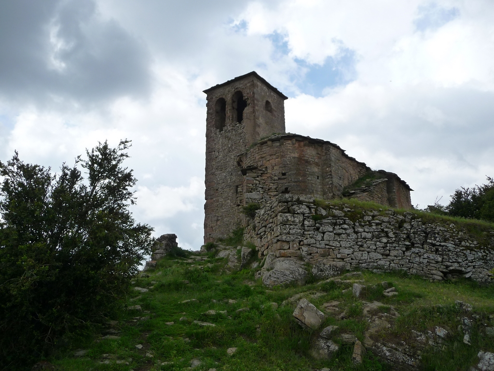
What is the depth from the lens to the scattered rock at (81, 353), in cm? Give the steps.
Edges: (73, 352), (87, 352)
Real size across the view ≈ 22.7 cm
Size in pixels = 87 − 73 = 14 px
Focal length ≈ 420 px
Depth = focal length × real size ÷ size in pixels = 420 × 22.7 ÷ 14 = 681.0 cm
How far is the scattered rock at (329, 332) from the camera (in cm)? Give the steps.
Edges: (334, 325), (324, 338)
Real size across the view ≈ 27.0 cm
Size in pixels = √((334 − 324)² + (338 − 325)²) = 16 px
Depth = focal length × real size ÷ size in pixels = 420 × 27.0 ÷ 16 = 708.8 cm
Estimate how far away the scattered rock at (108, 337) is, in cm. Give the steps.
Edges: (100, 338), (119, 338)
Real size across the view ≈ 35.4 cm
Size in pixels = 119 − 100 = 19 px
Depth = focal length × real size ÷ size in pixels = 420 × 35.4 ÷ 19 = 782.5 cm
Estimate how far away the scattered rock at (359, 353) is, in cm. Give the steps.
Edges: (360, 341), (355, 364)
Real size across the view ≈ 36.5 cm
Size in pixels = √((360 − 355)² + (364 − 341)²) = 24 px
Depth = focal length × real size ÷ size in pixels = 420 × 36.5 ÷ 24 = 638.8 cm
